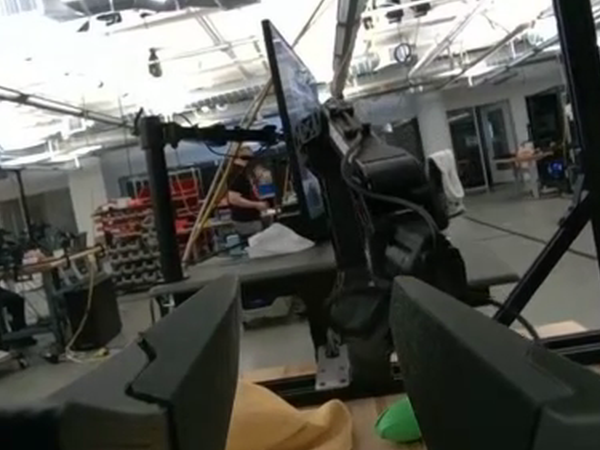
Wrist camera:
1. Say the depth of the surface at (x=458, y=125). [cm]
550.2 cm
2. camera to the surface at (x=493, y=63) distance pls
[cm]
540.1 cm
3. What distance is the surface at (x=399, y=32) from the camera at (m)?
5.339 m
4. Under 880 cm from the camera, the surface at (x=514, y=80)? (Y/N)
Y
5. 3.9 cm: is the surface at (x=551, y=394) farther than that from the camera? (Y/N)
Y
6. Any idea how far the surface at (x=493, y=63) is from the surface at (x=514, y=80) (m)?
0.282 m
